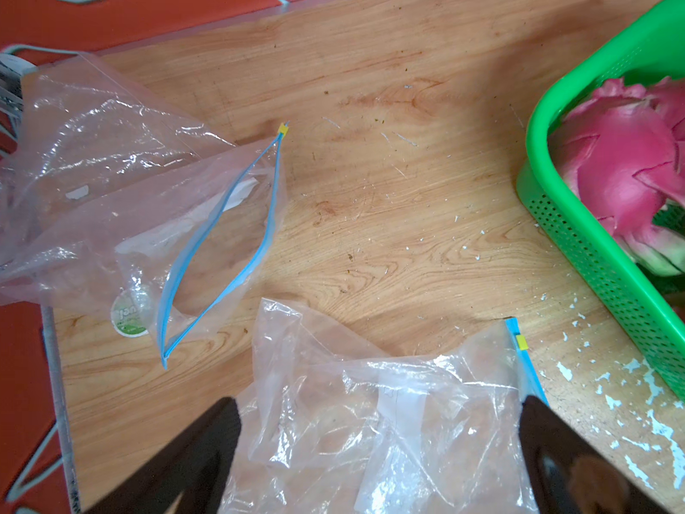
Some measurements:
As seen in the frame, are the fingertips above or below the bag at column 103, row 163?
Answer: Below
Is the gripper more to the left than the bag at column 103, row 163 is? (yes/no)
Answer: No
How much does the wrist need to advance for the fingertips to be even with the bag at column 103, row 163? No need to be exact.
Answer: 0.26 m
